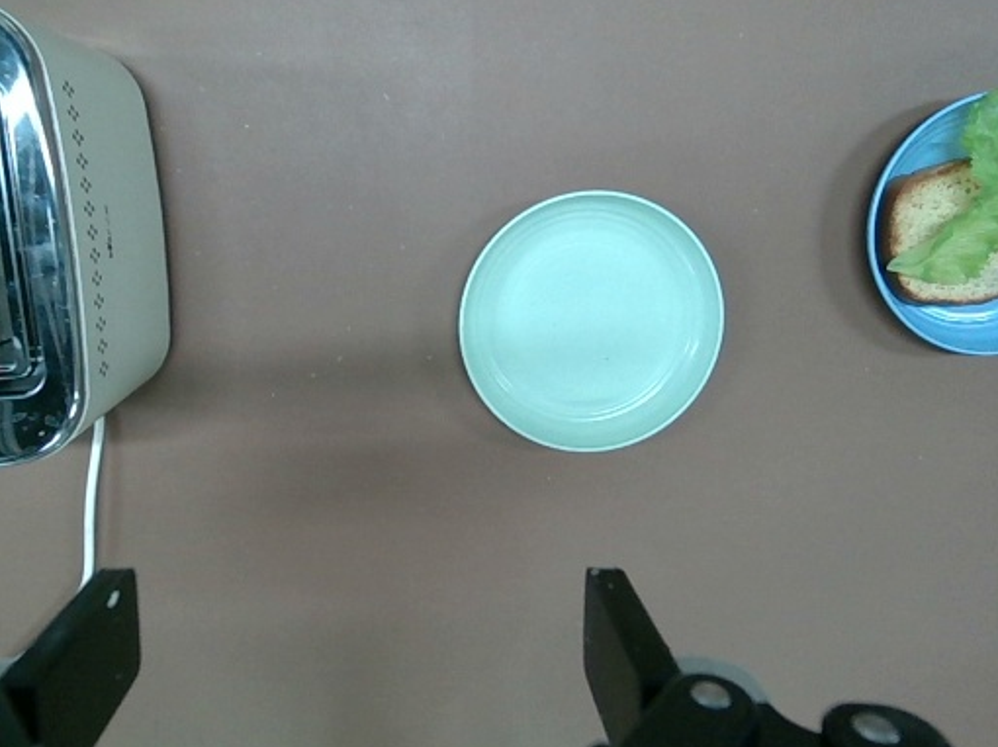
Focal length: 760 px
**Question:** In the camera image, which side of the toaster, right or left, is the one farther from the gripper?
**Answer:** left

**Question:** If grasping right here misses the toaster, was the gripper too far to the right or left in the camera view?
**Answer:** right

